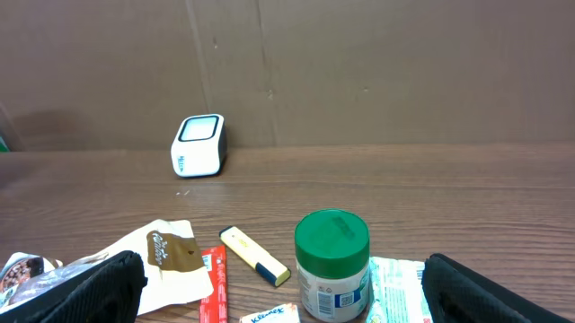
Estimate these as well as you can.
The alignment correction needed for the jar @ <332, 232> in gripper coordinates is 4.1 cm to the right and 9.0 cm down.
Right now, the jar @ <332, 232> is 16.5 cm from the gripper tips.
